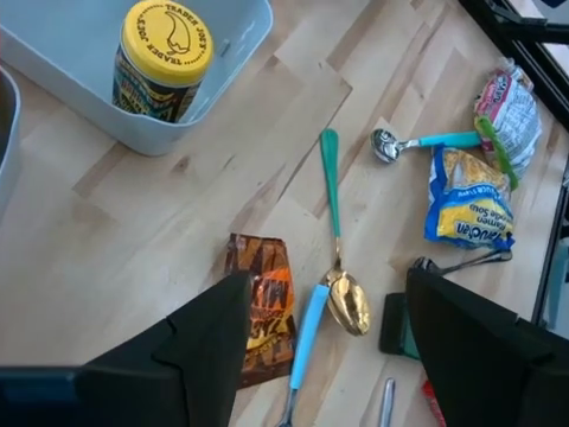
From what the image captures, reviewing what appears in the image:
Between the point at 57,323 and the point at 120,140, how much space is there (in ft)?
0.45

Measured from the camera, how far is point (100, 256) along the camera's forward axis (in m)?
0.28

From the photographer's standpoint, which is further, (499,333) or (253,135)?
(253,135)

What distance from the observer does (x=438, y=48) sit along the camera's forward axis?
510 millimetres

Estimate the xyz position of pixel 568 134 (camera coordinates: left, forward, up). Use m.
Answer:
(-0.478, 0.627, 0.133)

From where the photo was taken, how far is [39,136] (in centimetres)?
27.6

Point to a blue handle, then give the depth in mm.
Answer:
(309, 331), 324 mm

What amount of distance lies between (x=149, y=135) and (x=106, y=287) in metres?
0.11

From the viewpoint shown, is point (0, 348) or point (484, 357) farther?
point (0, 348)

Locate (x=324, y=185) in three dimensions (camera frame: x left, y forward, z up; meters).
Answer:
(-0.039, 0.378, 0.027)

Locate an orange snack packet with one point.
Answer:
[257, 308]

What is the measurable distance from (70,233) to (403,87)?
38.8 centimetres

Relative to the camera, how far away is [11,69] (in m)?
0.28

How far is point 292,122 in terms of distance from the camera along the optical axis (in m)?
0.38

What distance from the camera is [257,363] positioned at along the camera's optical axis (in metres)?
0.31

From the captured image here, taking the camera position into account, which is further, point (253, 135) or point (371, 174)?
point (371, 174)

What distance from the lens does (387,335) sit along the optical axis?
360 millimetres

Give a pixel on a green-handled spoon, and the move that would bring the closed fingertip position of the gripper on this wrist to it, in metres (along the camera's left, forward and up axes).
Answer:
(330,178), offset (-0.032, 0.270, 0.055)

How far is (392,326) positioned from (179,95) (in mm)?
273

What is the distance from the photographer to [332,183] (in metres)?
0.38
